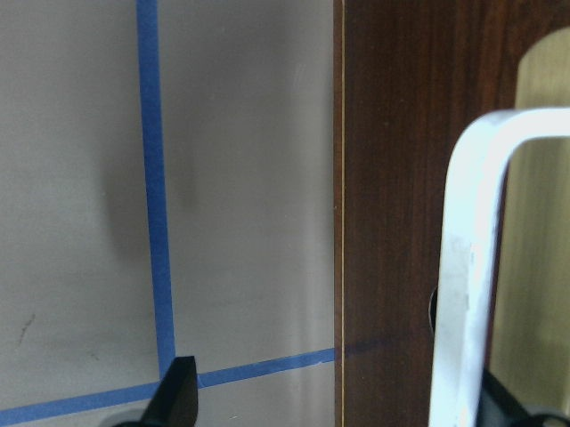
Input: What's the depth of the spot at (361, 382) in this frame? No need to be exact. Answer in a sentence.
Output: That's 26 centimeters.
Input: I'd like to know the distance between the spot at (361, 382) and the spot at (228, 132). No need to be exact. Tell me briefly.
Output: About 17 centimeters apart.
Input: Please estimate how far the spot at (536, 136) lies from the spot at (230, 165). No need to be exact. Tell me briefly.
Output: approx 16 centimeters
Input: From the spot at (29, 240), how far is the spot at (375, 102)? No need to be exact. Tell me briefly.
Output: About 19 centimeters apart.
